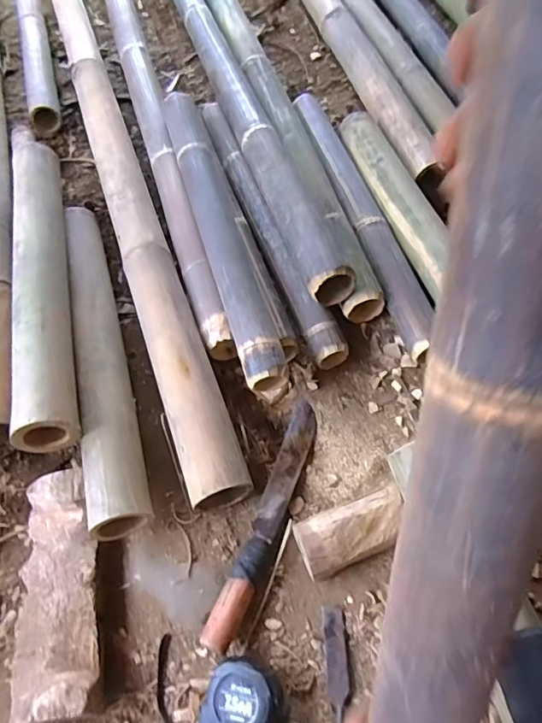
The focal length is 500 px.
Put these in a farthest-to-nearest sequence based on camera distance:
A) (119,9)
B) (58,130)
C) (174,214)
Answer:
(119,9) → (58,130) → (174,214)

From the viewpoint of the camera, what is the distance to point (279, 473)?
0.693m

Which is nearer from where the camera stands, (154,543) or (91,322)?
(154,543)

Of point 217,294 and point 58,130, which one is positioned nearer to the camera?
point 217,294

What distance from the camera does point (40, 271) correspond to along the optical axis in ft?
2.468

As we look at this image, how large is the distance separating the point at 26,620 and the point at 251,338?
45.1cm

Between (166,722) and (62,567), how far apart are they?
0.728ft

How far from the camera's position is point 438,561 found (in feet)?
0.751

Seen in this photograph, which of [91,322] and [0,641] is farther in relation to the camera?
[91,322]

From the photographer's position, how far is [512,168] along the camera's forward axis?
0.500 ft

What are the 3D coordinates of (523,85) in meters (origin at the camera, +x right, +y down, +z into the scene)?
(0.073, -0.079, 0.143)

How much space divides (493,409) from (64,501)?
2.086 ft

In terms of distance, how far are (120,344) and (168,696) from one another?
482 millimetres

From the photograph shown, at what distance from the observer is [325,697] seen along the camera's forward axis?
568 millimetres

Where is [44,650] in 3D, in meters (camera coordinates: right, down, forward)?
(-0.267, 0.342, 0.587)

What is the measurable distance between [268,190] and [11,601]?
72.1 cm

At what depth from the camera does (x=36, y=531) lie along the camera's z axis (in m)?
0.679

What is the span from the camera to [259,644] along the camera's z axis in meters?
0.601

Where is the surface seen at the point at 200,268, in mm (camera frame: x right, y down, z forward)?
(-115, -151, 809)

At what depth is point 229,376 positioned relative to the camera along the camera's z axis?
2.521 ft

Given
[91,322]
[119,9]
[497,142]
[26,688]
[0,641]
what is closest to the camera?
[497,142]

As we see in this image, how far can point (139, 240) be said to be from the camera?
83.4 centimetres

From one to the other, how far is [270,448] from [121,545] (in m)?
0.244
